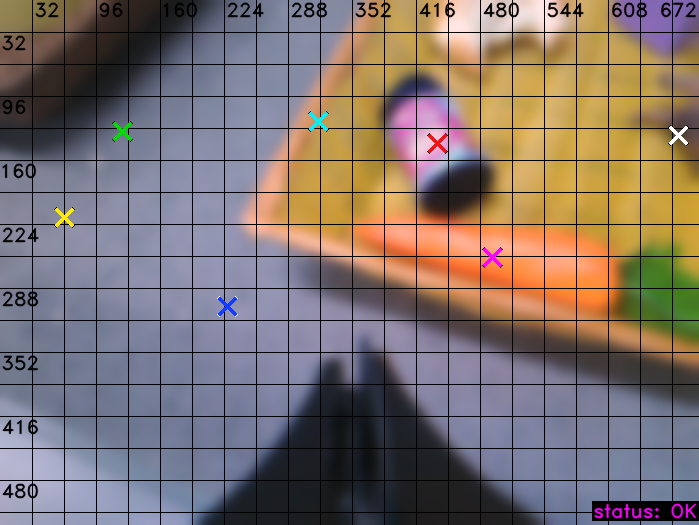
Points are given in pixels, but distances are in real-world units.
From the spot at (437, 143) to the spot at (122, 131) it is 0.236m.
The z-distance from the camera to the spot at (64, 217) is 0.356m.
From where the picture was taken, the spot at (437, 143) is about 0.309m away.
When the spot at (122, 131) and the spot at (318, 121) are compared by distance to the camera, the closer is the spot at (318, 121).
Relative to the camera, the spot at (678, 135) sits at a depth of 0.355m.
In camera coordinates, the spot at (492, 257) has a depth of 0.284m.
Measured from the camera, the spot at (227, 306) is 0.316m away.
